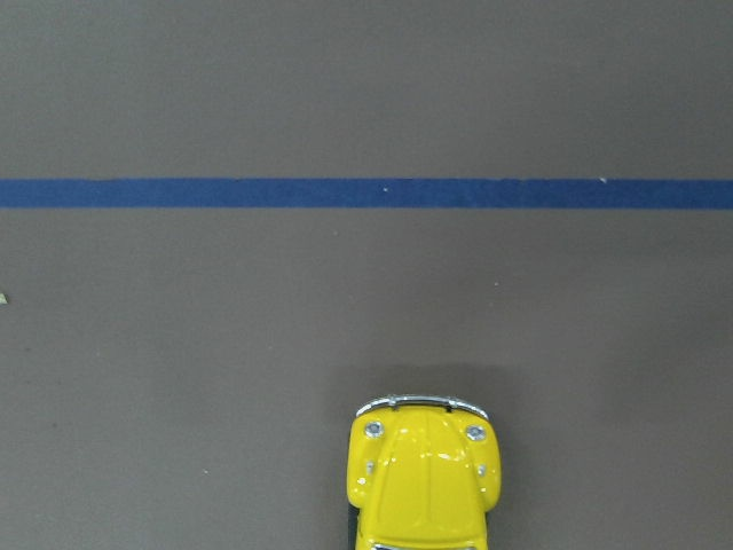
the surface at (684,116) further than 10 centimeters from cam
Write 1 for yes and 0 for no. Answer: 1
Along the viewing direction, how far away is the surface at (194,311)? Answer: 18.4 centimeters
I want to know how far the surface at (370,196) is from the camera. Answer: 18.1 centimeters
Camera distance of the surface at (675,293)? Answer: 18.3 centimeters
Next, the distance between the surface at (203,191) and the surface at (370,196). Answer: 5.7 centimeters
How far away from the viewer does the surface at (203,191) sit? Answer: 18.2 centimeters
Estimate the camera's range to the surface at (704,193). Answer: 18.0 centimeters
